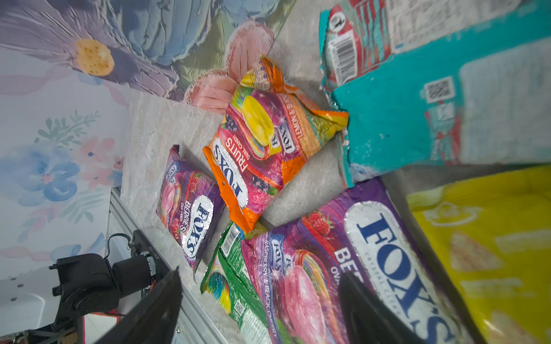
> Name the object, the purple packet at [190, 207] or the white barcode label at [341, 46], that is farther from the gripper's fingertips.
purple packet
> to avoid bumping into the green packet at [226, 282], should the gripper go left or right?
right
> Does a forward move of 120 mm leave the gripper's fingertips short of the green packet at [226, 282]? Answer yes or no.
No
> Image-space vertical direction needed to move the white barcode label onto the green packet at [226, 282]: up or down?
down
